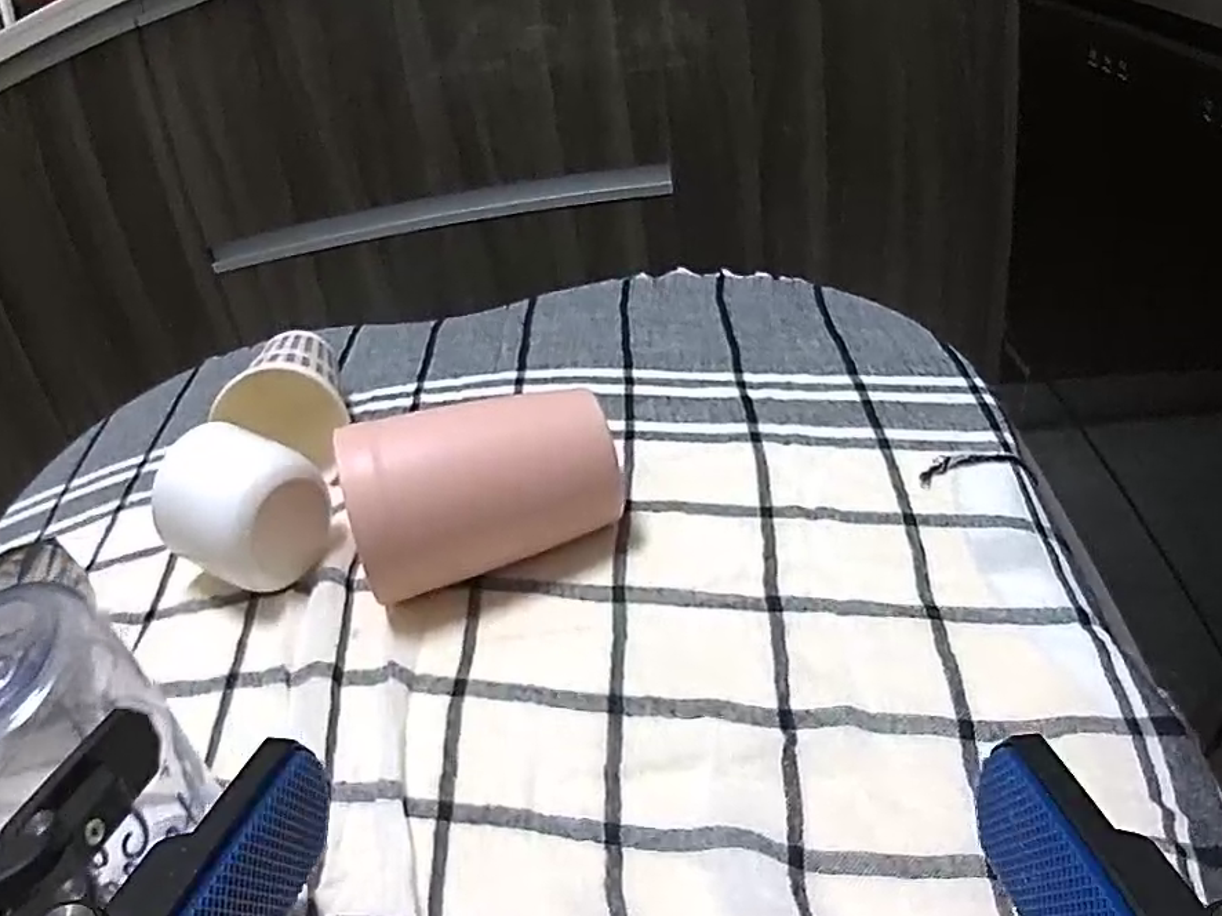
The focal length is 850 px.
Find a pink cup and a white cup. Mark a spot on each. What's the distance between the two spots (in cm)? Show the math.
Pink cup: at (458, 491), depth ~ 30.4 cm
White cup: at (243, 504), depth ~ 31.3 cm
Offset across the image ~ 9.3 cm
Depth offset = 31.3 - 30.4 = 0.9 cm
Distance = sqrt(offset across the image**2 + depth offset**2) = sqrt(9.3**2 + 0.9**2) = 9.3 cm
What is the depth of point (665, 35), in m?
0.795
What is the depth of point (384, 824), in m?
0.253
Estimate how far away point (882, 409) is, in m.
0.398
